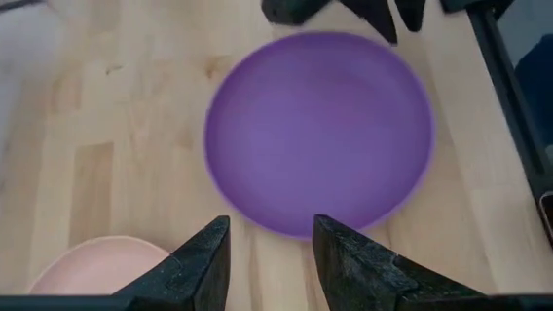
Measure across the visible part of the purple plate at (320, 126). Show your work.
Real span ≈ 19.3 cm
Edge pixels: (206, 154), (431, 113)
Span in pixels = sqrt((431 - 206)^2 + (154 - 113)^2) = 229 px
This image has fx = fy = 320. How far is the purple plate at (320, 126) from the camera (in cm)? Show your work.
Distance from the camera = focal length * real span / span in pixels = 320 * 19.3 / 229 = 27.0 cm
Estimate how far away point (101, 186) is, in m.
0.332
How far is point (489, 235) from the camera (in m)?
0.241
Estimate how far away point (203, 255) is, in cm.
7.5
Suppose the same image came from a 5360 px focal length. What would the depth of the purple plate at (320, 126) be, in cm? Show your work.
Distance from the camera = focal length * real span / span in pixels = 5360 * 19.3 / 229 = 451.7 cm
